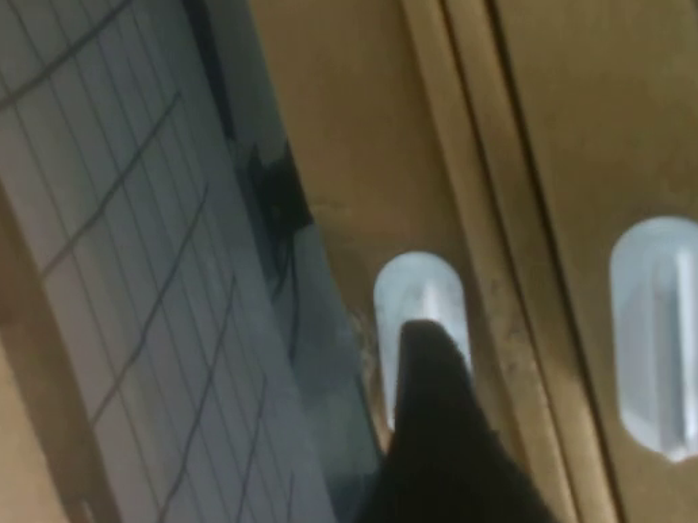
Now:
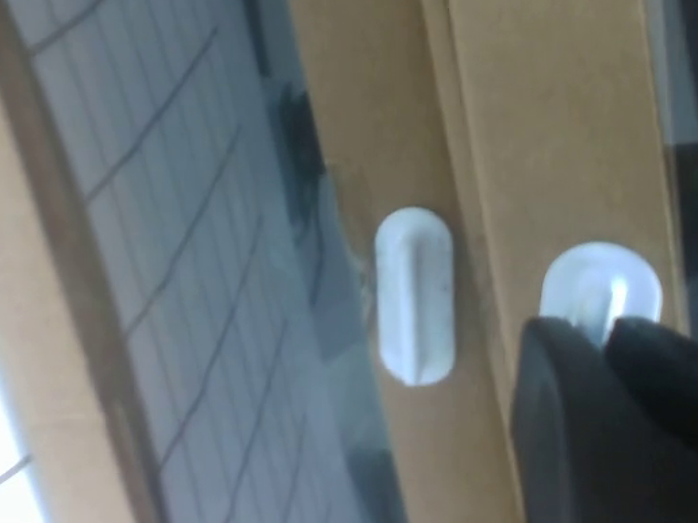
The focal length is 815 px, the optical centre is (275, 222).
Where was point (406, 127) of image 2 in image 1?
[400, 161]
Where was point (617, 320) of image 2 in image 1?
moved
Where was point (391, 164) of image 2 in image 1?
[386, 204]
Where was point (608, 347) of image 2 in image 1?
on the gripper
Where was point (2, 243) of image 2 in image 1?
out of view
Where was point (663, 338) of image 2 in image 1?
on the gripper
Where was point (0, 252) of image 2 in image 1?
out of view
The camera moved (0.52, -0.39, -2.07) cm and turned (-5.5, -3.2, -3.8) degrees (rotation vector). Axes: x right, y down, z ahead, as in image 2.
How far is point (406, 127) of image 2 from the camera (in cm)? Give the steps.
Same point in image 1: (400, 161)
Lens distortion: small
Without the rotation = (400, 161) rotated by (5.5, 3.2, 3.8) degrees = (455, 91)
Shift in x = 455 - 406 = 49 px
Pixels from centre = 455 - 275 = 180 px
Depth = (focal length * move right - pixels from centre * move ahead) / shift = (815 * 0.52 - 180 * (-2.07)) / 49 = (423.8 - (-372.6)) / 49 = 796.4 / 49 = 16.3 cm
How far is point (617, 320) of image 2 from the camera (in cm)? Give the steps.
Same point in image 1: it moved, so can't triangulate
Depth ≈ 11.4 cm
